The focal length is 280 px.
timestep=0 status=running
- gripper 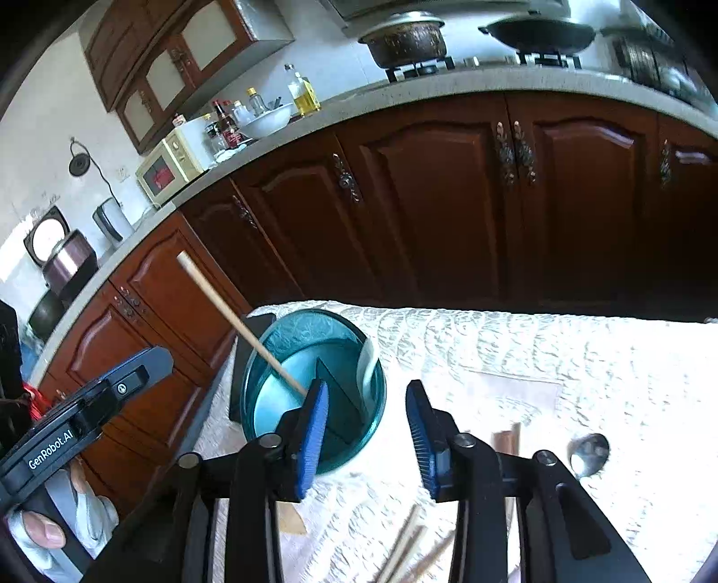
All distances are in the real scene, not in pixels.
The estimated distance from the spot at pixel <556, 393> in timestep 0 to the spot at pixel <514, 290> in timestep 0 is 62.2cm.
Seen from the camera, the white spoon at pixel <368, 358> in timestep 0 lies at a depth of 17.7cm.
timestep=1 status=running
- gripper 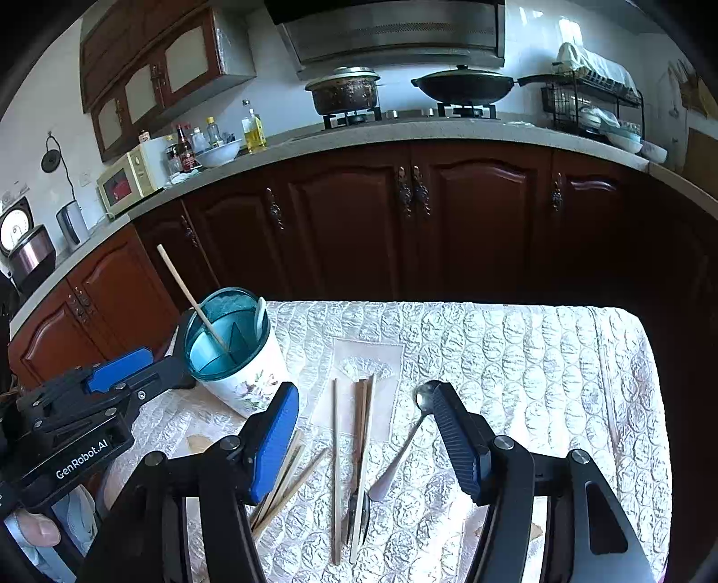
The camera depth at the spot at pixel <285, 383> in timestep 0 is 23.4cm.
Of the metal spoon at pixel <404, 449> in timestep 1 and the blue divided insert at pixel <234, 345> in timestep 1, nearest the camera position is the metal spoon.
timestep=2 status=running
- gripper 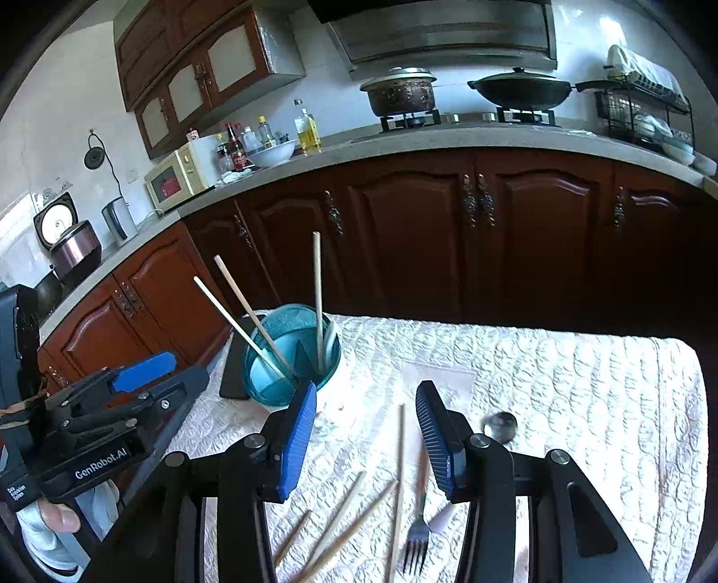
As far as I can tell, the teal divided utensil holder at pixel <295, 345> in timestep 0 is 23.4cm from the camera.
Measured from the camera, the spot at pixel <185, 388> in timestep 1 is 39.1cm away.
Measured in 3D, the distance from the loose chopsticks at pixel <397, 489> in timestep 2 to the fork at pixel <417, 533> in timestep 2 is 5.9cm.
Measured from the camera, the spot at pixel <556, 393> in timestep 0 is 20.6cm away.
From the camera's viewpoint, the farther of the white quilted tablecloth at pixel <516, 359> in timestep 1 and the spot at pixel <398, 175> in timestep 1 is the spot at pixel <398, 175> in timestep 1.
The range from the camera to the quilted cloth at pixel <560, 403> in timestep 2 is 26.3cm.
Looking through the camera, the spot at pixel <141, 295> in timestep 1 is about 97.7cm away.
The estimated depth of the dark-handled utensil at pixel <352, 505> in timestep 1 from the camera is 23.9cm.
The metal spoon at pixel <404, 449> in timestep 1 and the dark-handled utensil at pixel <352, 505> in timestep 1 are 8.6cm apart.
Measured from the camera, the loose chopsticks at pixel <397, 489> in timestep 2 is 26.3cm away.
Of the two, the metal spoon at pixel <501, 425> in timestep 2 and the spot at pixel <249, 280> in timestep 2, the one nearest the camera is the metal spoon at pixel <501, 425> in timestep 2.
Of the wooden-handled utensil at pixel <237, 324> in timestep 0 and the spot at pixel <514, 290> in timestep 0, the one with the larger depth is the spot at pixel <514, 290> in timestep 0.
